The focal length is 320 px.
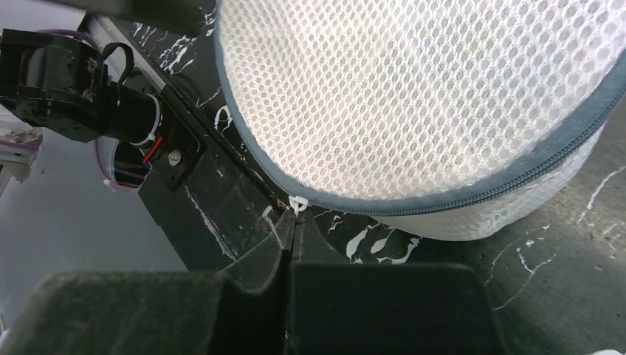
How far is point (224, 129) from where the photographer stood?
0.34 metres

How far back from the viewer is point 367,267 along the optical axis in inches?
1.35

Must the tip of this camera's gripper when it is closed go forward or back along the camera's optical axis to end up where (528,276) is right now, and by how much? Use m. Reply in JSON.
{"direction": "forward", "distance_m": 0.044}

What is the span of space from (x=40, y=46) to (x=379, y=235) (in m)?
0.33

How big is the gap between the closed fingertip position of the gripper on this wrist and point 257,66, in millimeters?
75

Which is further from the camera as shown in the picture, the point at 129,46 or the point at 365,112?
the point at 129,46

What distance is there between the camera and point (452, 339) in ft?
0.10

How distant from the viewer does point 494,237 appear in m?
0.20

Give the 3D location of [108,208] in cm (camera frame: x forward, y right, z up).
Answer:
(42.8, -27.6, -3.8)

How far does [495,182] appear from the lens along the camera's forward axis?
3.93 inches

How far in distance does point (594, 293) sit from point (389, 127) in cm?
16.2

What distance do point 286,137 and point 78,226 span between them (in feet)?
1.53

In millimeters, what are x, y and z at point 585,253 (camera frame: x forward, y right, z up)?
(182, 156, -42)

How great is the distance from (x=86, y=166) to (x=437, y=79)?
530mm

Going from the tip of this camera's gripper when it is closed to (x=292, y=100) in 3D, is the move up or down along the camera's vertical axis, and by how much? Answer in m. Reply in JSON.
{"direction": "up", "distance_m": 0.054}

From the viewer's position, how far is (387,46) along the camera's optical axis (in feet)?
0.42

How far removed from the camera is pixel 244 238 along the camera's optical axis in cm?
30.7

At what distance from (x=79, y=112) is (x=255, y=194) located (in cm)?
17.9

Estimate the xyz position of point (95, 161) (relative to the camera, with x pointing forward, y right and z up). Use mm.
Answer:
(448, -308, 27)

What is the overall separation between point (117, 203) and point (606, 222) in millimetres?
488

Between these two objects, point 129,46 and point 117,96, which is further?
point 129,46

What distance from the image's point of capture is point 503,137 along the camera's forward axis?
4.04 inches

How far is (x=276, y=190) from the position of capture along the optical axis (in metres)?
0.30

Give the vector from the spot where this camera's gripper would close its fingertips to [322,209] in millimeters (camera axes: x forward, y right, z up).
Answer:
(121, 15, -7)

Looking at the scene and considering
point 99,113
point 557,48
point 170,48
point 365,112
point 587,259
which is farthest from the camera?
point 170,48

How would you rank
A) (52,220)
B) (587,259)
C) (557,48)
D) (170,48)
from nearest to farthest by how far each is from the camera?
(557,48), (587,259), (170,48), (52,220)

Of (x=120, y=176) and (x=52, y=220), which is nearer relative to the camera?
(x=120, y=176)
